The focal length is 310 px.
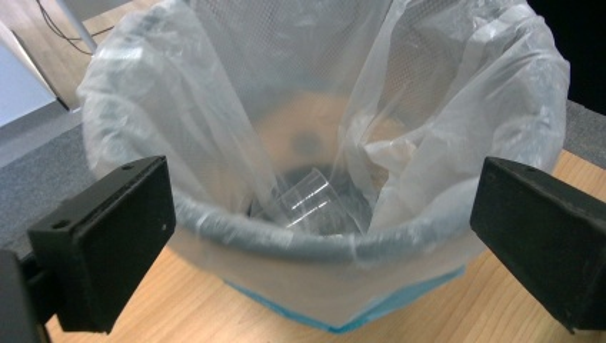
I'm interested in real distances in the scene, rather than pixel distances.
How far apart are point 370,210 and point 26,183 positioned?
1.492 meters

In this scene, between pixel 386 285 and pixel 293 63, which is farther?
pixel 293 63

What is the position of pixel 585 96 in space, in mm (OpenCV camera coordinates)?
(961, -257, 1049)

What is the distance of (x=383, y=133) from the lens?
11.80 inches

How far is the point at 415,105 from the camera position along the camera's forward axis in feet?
0.886

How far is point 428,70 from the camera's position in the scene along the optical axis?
244mm

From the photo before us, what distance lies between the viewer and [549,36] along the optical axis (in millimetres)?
161

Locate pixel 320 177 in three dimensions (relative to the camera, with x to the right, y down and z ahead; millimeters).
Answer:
(23, 8, 398)

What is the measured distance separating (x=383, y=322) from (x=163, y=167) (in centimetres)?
32.2

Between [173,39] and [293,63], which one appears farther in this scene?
[293,63]

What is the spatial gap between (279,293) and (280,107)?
216 millimetres

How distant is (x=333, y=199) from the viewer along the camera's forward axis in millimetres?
390

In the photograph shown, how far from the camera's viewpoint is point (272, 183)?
14.55 inches

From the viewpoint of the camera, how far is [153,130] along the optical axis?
0.161 meters

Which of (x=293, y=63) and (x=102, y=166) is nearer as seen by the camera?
(x=102, y=166)

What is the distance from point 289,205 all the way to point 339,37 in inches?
8.08

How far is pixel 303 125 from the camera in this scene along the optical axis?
1.154ft
